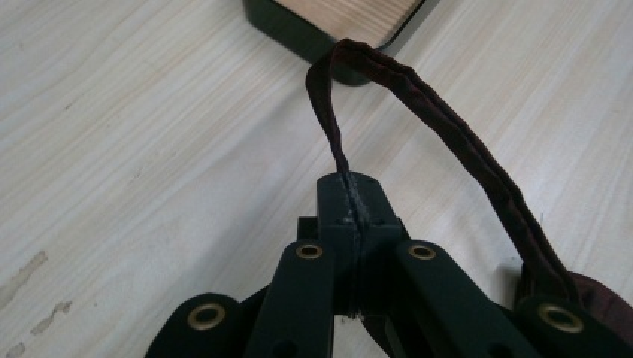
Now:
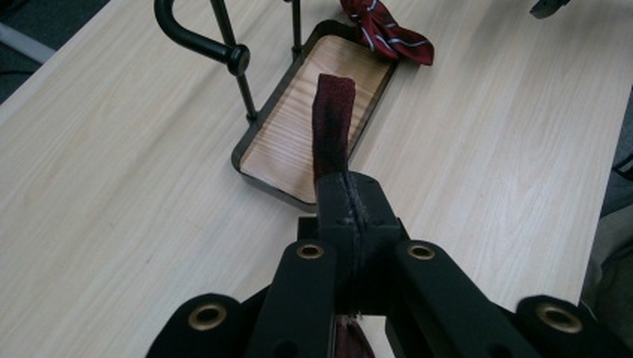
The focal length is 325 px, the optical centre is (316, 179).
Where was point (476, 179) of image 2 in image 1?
[612, 88]
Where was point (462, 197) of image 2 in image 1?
[586, 108]
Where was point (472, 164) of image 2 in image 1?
[607, 66]
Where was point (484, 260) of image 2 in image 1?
[615, 206]
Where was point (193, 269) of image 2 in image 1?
[139, 130]
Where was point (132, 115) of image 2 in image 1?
out of view
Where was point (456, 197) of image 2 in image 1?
[576, 106]
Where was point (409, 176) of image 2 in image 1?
[506, 64]
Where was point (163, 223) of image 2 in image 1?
[107, 56]
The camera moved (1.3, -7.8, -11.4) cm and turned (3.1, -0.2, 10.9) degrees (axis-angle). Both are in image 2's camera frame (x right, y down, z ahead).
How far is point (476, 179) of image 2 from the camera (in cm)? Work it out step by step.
Match in image 1: (612, 88)
Lens distortion: small
With the camera's turn undone = (612, 88) rotated by (-3.1, 0.2, -10.9) degrees = (588, 53)
Shift in y = 53 - 179 = -126 px
Pixels from centre = 53 - 179 = -126 px
Depth = (focal length × move down - pixels from centre × move ahead) / shift = (325 × (-7.8) - (-126) × (-11.4)) / (-126) = (-2535 - 1436.4) / (-126) = -3971.4 / (-126) = 31.5 cm
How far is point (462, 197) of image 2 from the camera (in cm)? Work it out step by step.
Match in image 1: (586, 108)
Lens distortion: small
With the camera's turn undone = (586, 108) rotated by (-3.1, 0.2, -10.9) degrees = (568, 77)
Shift in y = 77 - 197 = -120 px
Pixels from centre = 77 - 179 = -102 px
Depth = (focal length × move down - pixels from centre × move ahead) / shift = (325 × (-7.8) - (-102) × (-11.4)) / (-120) = (-2535 - 1162.8) / (-120) = -3697.8 / (-120) = 30.8 cm
